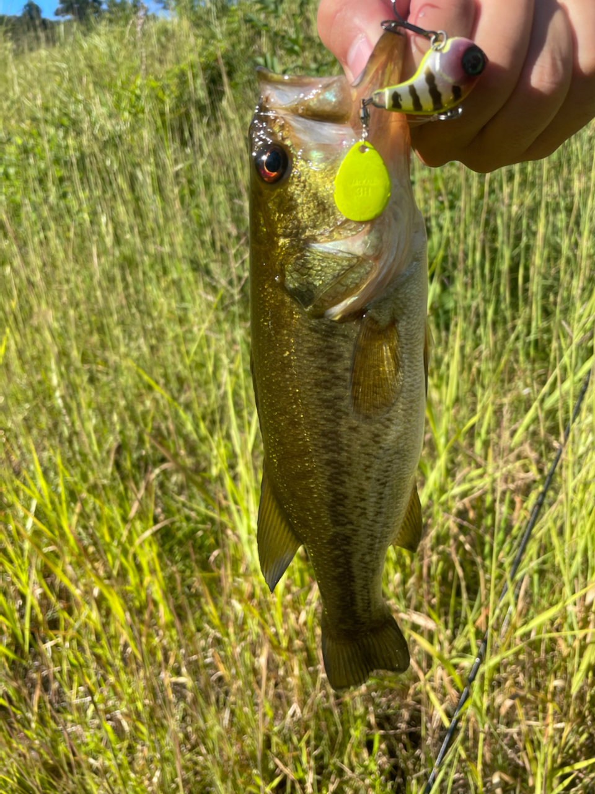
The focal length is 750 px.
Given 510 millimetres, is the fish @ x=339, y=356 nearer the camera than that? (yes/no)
yes
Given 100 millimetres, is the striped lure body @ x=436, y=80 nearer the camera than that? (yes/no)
no
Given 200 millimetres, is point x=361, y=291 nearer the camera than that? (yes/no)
no
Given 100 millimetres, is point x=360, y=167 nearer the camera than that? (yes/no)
no
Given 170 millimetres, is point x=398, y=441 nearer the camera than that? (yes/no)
no
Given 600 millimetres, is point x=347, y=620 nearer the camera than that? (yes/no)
yes
